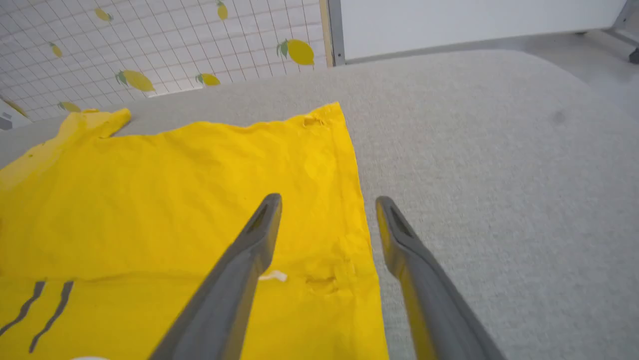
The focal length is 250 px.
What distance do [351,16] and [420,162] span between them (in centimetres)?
89.7

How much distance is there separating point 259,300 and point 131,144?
247mm

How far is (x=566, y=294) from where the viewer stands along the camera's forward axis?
0.467 ft

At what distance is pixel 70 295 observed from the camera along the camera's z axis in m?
0.172

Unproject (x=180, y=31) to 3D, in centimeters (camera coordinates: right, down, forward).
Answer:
(-43.8, -46.5, 75.9)

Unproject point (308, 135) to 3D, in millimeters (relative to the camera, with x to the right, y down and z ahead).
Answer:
(-11, -44, 251)

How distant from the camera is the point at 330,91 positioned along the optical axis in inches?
12.52

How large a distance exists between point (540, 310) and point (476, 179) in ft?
0.317

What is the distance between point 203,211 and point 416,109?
23.4 cm

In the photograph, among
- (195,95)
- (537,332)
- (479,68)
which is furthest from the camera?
(195,95)

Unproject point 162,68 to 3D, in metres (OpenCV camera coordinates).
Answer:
(-0.547, -0.385, 0.846)

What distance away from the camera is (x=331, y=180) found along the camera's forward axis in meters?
0.209

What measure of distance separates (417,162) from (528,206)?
86 millimetres

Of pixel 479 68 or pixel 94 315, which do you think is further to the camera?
pixel 479 68

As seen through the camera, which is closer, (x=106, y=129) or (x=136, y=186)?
(x=136, y=186)

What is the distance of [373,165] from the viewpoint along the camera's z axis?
0.715ft

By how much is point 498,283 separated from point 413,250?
0.116 metres

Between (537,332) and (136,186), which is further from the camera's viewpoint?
(136,186)

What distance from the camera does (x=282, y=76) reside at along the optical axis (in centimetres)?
37.5

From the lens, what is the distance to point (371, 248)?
0.162 meters

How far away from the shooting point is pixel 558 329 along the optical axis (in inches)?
5.23

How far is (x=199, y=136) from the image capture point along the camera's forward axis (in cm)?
26.7

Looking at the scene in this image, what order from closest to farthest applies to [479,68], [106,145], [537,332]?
[537,332] < [106,145] < [479,68]
